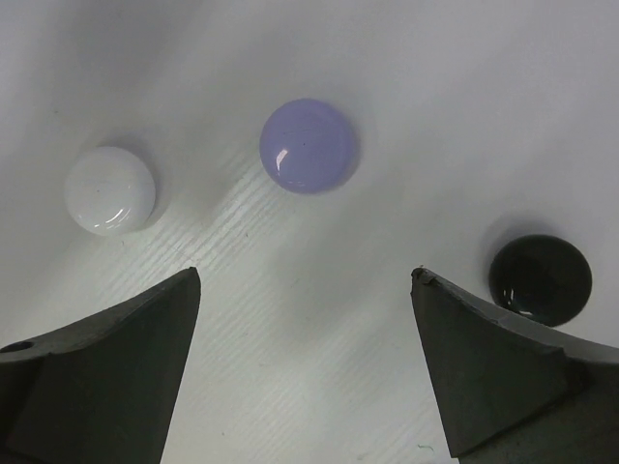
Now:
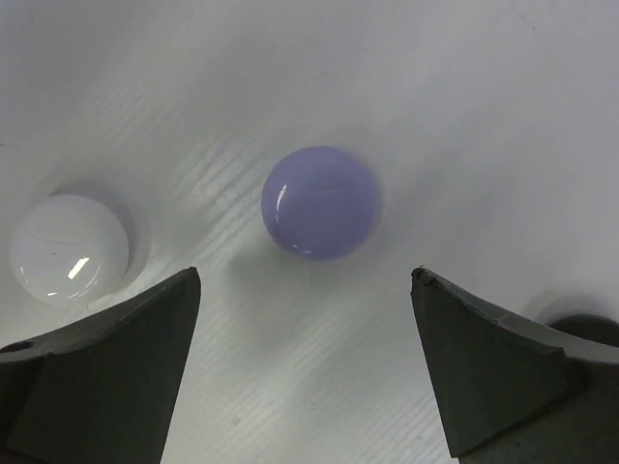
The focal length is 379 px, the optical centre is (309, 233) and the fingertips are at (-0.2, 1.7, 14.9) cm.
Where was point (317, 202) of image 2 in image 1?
[303, 141]
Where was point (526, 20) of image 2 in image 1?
out of view
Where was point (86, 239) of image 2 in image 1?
[122, 182]
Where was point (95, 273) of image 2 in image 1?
[128, 210]
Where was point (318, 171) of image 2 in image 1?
[304, 116]
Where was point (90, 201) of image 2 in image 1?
[125, 153]
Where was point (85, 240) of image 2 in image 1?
[122, 183]
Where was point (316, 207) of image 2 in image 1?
[303, 145]
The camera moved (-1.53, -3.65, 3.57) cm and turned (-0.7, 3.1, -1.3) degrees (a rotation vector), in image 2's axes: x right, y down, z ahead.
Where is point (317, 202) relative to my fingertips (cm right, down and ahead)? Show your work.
In image 1: (303, 141)
Lens distortion: small
Without the rotation = (303, 141) rotated by (0.7, -3.1, 1.3) degrees = (285, 136)
Disparity in y = 136 − 202 = -66 px
Pixels from centre = 136 − 233 = -97 px
Depth = (focal length × move down − pixels from centre × move ahead) ÷ disparity = (379 × (-3.65) − (-97) × 3.57) ÷ (-66) = (-1383.35 − (-346.29)) ÷ (-66) = -1037.06 ÷ (-66) = 15.7 cm
Right of the camera = (x − centre x) × depth ÷ focal length = (317 − 309) × 15.7 ÷ 379 = 0.3 cm
Down from the camera = (y − centre y) × depth ÷ focal length = (202 − 233) × 15.7 ÷ 379 = -1.3 cm
Offset = (right, down, depth) − fingertips = (0.3, -1.3, 15.7) − (-0.2, 1.7, 14.9) = (0.5, -3.0, 0.8) cm
Is that point where the fingertips would close? no
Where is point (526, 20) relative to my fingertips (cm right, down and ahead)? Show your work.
In image 1: out of view, so can't triangulate
Estimated depth ≈ 16.6 cm
Right of the camera ≈ 9.7 cm
Down from the camera ≈ -9.5 cm
Offset = (right, down, depth) − fingertips = (9.7, -9.5, 16.6) − (-0.2, 1.7, 14.9) = (9.9, -11.2, 1.7) cm
Is that point where the fingertips would close? no
